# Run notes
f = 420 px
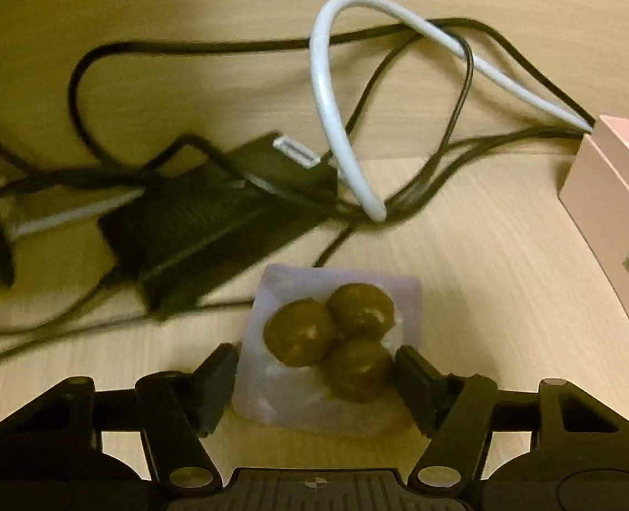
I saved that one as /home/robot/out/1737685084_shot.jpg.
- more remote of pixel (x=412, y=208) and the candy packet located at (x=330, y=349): Pixel (x=412, y=208)
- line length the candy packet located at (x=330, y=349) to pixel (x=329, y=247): 7 centimetres
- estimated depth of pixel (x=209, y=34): 19 centimetres
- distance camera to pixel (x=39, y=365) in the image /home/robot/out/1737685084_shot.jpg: 17 centimetres
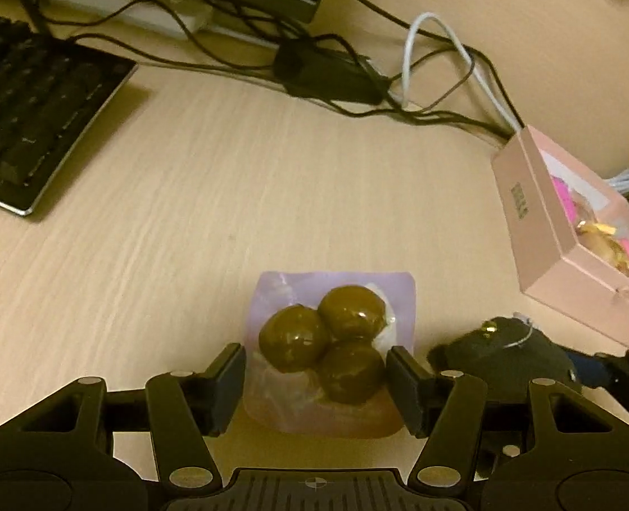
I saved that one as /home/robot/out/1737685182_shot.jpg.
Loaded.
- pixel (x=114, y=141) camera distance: 26 centimetres
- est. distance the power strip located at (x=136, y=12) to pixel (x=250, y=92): 15 centimetres
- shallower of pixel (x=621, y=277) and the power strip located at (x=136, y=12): Pixel (x=621, y=277)
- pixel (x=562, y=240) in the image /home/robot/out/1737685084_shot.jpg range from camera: 22 centimetres
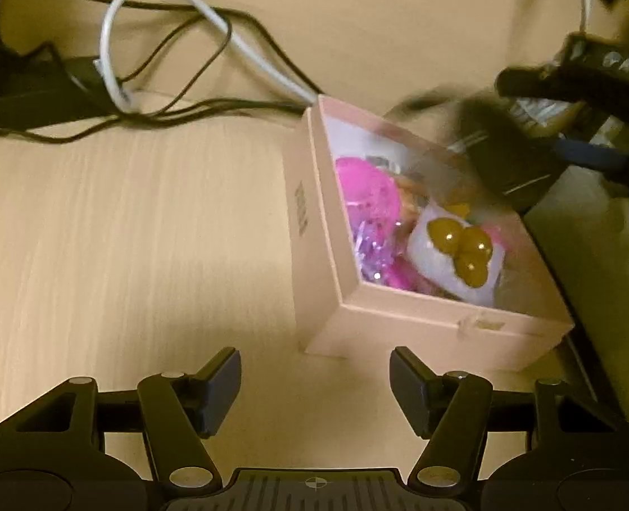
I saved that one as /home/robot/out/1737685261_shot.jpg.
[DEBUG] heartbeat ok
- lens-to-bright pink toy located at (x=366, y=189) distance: 30 centimetres
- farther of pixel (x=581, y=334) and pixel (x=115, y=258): Pixel (x=581, y=334)
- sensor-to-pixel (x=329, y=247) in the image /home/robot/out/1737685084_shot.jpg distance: 21 centimetres
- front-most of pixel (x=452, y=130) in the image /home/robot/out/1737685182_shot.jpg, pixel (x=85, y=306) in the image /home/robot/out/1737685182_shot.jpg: Pixel (x=85, y=306) in the image /home/robot/out/1737685182_shot.jpg
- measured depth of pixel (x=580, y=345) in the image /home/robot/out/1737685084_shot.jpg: 17 centimetres
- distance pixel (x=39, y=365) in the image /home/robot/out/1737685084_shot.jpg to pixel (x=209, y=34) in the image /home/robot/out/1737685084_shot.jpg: 19 centimetres
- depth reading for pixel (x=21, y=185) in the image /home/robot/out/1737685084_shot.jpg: 22 centimetres
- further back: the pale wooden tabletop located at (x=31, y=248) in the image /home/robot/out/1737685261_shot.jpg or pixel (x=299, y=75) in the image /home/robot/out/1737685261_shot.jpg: Pixel (x=299, y=75) in the image /home/robot/out/1737685261_shot.jpg
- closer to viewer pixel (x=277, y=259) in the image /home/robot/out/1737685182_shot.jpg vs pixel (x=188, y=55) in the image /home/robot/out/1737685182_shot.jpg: Pixel (x=277, y=259) in the image /home/robot/out/1737685182_shot.jpg
